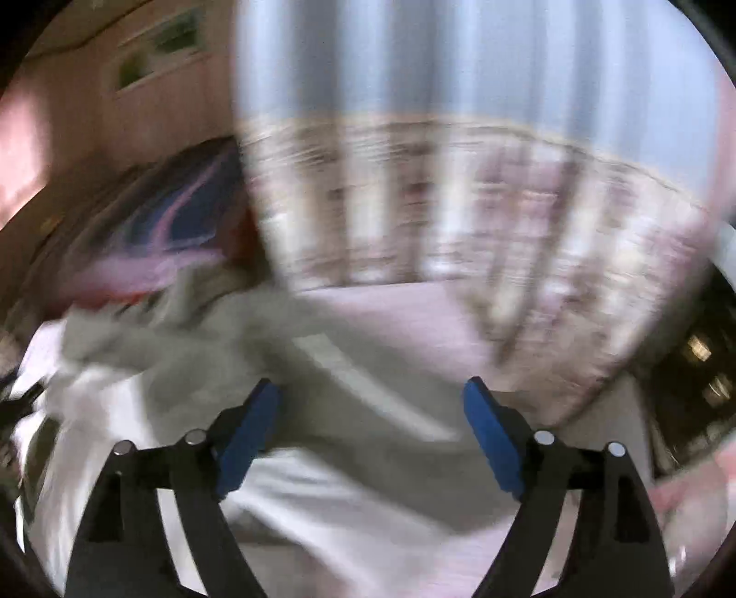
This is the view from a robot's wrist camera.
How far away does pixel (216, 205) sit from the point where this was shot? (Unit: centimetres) about 112.2 cm
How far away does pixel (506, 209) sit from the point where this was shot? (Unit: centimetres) about 37.2 cm
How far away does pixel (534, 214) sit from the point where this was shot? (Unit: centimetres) about 35.6 cm
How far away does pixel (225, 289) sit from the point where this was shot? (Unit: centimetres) about 38.3 cm
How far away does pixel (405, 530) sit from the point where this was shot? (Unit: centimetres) about 18.6 cm
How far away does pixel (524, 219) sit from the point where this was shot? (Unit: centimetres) about 36.7 cm
